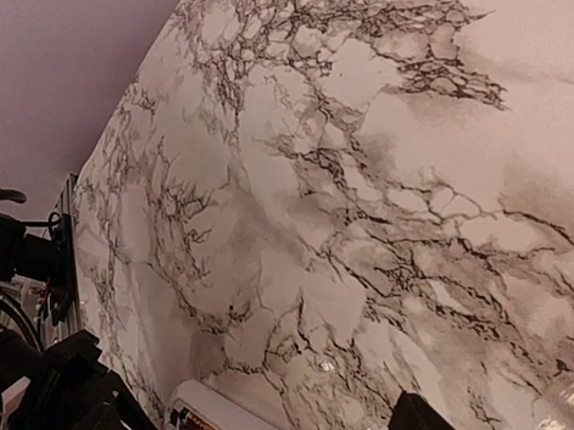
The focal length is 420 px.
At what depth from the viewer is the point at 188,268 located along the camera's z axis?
0.984 feet

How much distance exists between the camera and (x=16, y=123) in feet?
1.955

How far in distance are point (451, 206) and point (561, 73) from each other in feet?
0.249

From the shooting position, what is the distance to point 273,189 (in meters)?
0.259

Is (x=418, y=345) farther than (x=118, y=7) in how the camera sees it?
No

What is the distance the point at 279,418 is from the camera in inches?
7.68

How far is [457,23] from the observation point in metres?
0.192

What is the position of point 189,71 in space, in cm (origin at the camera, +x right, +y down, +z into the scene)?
(-10.3, -15.5, 42.5)

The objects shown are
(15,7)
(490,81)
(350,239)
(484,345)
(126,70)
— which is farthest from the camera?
(126,70)

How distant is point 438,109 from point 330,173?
68 mm

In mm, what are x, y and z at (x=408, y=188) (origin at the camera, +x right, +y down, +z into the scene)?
(56, -12, 187)

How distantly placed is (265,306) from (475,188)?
0.421 feet

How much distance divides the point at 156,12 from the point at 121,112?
189mm

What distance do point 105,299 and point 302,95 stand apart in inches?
11.35

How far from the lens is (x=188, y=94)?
405 mm

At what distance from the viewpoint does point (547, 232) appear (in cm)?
13.5

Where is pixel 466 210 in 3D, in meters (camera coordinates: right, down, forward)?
(0.074, -0.002, 0.163)

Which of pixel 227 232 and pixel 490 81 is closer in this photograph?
pixel 490 81

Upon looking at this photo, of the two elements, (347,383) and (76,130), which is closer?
(347,383)

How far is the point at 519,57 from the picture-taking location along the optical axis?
0.161m

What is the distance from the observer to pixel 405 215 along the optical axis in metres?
0.185

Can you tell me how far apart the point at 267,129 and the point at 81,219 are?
15.65 inches

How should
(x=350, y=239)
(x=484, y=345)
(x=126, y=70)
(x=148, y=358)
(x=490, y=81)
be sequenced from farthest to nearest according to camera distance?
(x=126, y=70) → (x=148, y=358) → (x=350, y=239) → (x=490, y=81) → (x=484, y=345)
